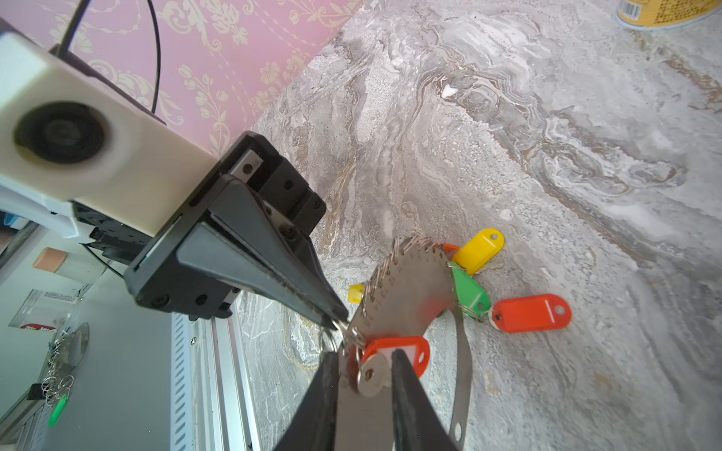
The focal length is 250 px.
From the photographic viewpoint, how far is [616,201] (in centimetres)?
18.8

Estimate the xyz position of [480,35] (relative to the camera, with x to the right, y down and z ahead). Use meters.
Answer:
(0.155, -0.226, 0.334)

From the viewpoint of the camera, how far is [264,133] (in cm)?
53.6

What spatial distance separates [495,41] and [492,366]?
1.122ft

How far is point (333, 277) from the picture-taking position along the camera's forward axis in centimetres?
28.8

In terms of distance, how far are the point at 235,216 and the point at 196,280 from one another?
0.047 m

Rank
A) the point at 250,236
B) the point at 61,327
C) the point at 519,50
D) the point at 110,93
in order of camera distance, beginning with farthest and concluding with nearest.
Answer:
the point at 61,327, the point at 519,50, the point at 250,236, the point at 110,93

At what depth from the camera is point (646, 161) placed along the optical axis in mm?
189

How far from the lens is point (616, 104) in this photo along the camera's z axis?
0.709ft

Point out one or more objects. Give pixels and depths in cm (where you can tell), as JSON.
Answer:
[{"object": "red tag", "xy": [406, 350]}, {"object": "silver key", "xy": [369, 377], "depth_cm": 10.4}, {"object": "grey band", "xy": [406, 288]}]

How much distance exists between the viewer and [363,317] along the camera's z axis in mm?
110

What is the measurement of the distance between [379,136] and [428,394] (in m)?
0.281

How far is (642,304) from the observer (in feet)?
0.523

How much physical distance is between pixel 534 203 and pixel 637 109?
0.352 feet

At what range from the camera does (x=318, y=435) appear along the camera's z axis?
0.198 feet

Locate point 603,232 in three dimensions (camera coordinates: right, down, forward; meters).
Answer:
(0.175, 0.009, 0.184)

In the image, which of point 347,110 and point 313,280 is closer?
point 313,280

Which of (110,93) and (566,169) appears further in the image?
(566,169)
